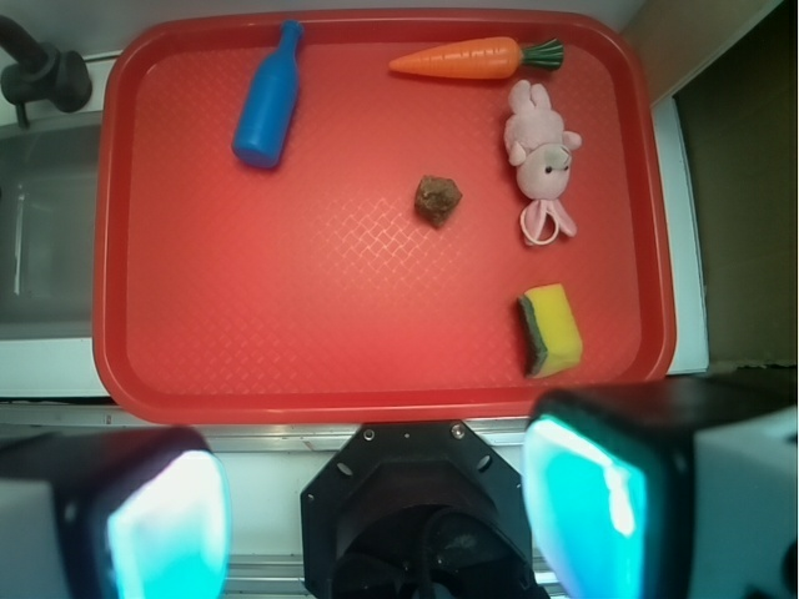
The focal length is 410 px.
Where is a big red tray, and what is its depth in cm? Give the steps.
Pixel: (375, 362)
Endpoints: (96, 220), (664, 212)
Apparent span = √((664 - 96)² + (220 - 212)²) = 568 px
Actual span ≈ 41.1 cm
Distance from the camera = focal length × actual span / apparent span = 410 × 41.1 / 568 = 29.7 cm
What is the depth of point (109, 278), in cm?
27.9
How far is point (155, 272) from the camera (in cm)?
29.0
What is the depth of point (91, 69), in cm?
30.6
